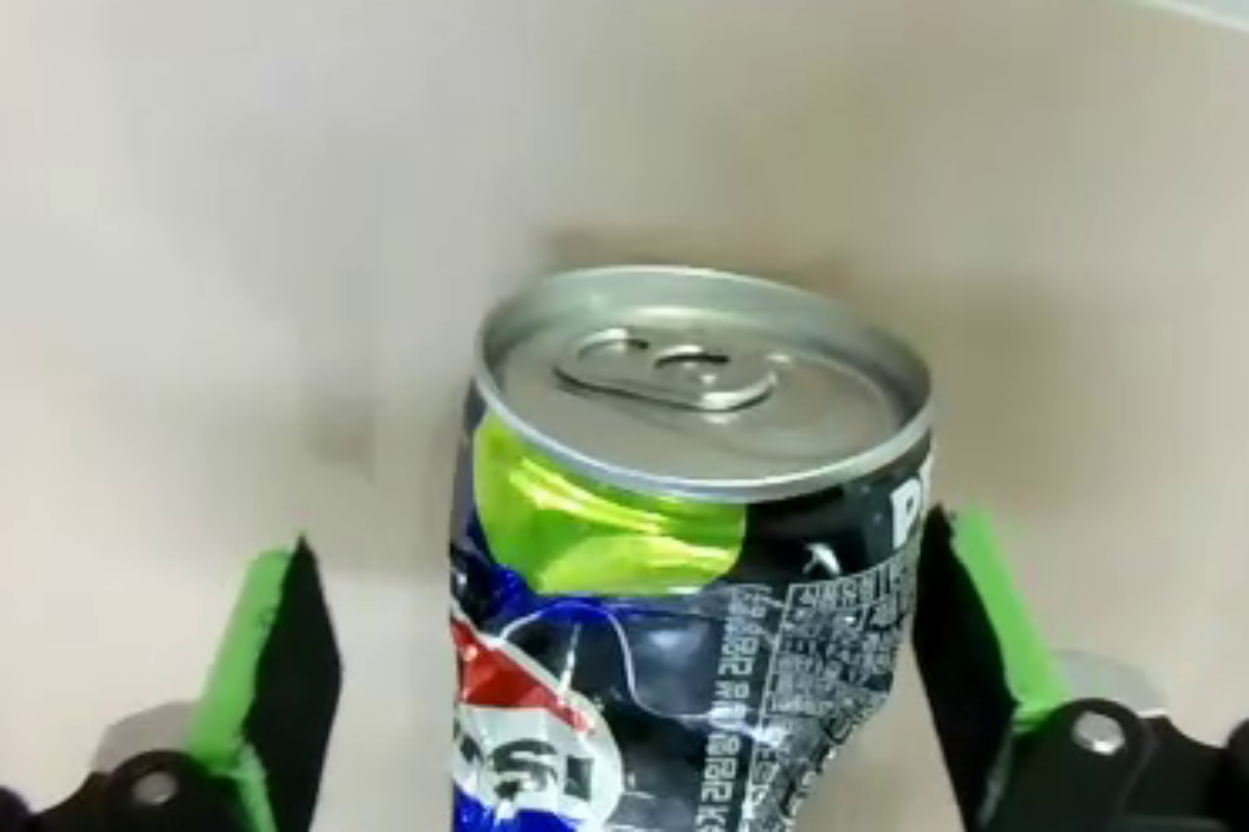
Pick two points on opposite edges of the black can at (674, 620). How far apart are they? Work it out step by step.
True span: about 4.5 cm
Endpoints: (454, 620), (908, 620)
Span in pixels = 908 - 454 = 454 px
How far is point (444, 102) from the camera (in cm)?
12.2
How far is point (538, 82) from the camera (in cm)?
12.1
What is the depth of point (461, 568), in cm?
11.6
